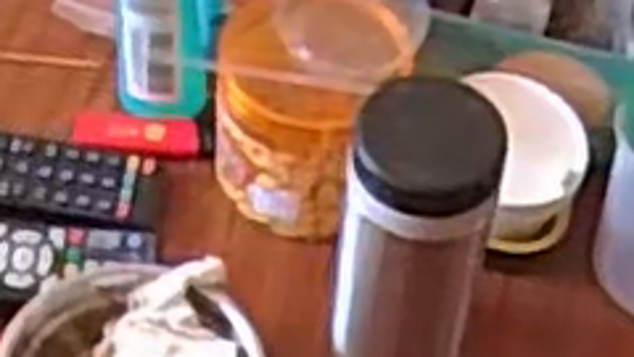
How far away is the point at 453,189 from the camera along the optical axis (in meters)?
0.68

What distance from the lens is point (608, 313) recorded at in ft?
2.75

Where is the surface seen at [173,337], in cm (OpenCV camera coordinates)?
(-6.8, 7.5, 77.3)

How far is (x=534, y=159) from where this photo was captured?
2.679 ft

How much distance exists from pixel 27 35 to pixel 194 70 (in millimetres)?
119

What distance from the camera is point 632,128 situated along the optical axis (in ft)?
2.44

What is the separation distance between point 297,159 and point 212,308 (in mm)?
92

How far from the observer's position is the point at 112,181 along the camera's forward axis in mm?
851

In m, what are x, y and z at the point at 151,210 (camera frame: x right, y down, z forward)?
(-0.085, 0.016, 0.846)

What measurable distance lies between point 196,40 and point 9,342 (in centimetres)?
19.7

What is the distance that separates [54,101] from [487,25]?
0.773 ft

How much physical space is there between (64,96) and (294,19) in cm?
14.9

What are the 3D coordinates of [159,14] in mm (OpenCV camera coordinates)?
(-80, -83, 829)

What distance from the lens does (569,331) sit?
833 millimetres

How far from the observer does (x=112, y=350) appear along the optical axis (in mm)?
776

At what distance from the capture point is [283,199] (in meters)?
0.83

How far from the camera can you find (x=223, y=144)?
84.6 centimetres

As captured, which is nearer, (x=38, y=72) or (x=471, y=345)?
(x=471, y=345)

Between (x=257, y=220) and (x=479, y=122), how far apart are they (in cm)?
19.3
